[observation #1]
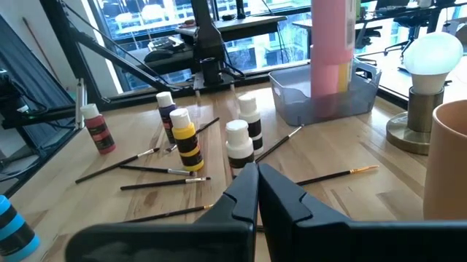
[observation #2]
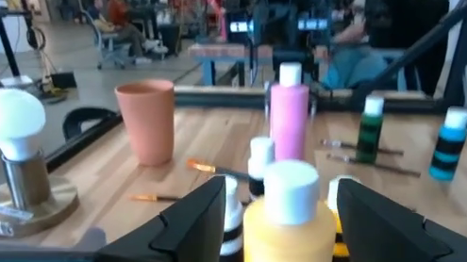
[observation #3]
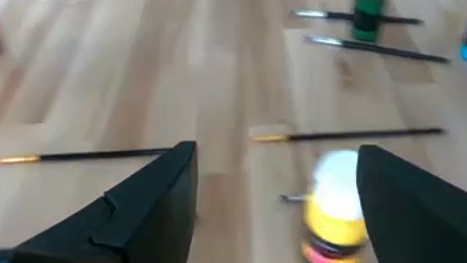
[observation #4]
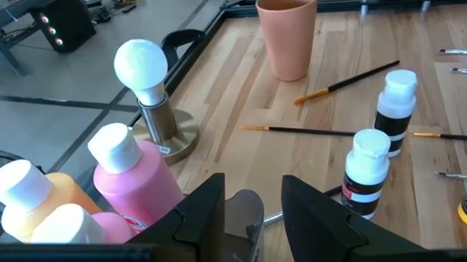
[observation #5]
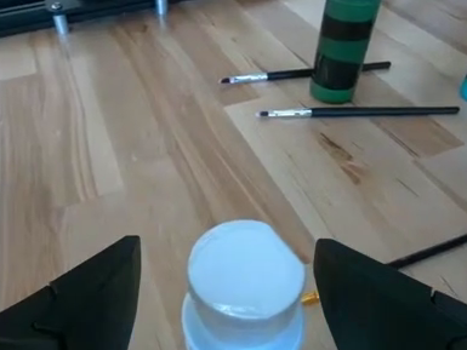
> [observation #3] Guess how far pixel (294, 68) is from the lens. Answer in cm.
41.7
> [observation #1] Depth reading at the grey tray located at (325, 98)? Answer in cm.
44.1
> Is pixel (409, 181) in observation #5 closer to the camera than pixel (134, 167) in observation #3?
Yes.
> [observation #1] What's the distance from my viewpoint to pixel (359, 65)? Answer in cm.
51.0
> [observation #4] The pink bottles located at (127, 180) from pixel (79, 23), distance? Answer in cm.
356.7
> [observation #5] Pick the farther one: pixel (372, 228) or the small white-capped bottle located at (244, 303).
pixel (372, 228)
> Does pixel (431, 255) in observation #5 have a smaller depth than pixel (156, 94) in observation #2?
Yes.
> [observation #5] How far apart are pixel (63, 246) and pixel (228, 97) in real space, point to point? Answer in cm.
16.9
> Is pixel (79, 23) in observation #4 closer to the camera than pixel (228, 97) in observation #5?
No.
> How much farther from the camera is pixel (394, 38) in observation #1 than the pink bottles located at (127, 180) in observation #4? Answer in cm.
301.5
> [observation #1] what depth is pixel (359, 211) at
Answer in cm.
26.8
